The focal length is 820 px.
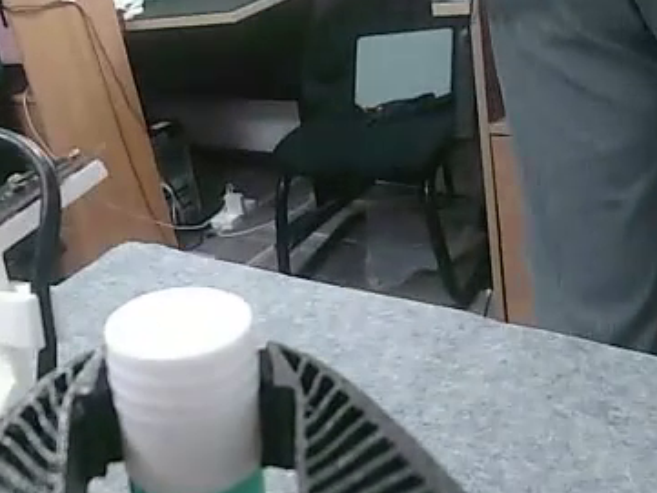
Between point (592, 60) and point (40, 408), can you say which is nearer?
point (40, 408)

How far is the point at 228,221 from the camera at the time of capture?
222.4 centimetres

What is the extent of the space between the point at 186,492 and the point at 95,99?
6.026 ft

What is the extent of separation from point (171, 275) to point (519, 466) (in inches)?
14.09

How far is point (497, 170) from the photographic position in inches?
44.31

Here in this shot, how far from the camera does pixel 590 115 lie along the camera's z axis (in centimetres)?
73.7

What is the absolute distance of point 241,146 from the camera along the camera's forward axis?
2.439 metres

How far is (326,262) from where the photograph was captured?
1908 mm

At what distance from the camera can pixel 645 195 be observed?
76.0 cm

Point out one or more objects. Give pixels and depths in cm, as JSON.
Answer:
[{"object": "wooden desk", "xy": [71, 46], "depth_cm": 176.0}, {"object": "black chair", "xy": [372, 80], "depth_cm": 167.7}]

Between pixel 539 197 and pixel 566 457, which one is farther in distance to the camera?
pixel 539 197

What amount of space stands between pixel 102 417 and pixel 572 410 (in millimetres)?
424

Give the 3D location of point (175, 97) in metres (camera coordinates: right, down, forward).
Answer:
(-0.461, -0.453, 2.457)

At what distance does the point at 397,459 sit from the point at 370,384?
44.3 centimetres

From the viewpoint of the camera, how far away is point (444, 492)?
0.098 meters

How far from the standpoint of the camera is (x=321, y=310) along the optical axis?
0.627m

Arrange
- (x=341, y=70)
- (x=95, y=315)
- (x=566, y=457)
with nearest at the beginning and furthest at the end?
(x=566, y=457) → (x=95, y=315) → (x=341, y=70)

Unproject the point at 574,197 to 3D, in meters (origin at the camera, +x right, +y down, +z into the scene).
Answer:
(0.221, -0.045, 0.782)
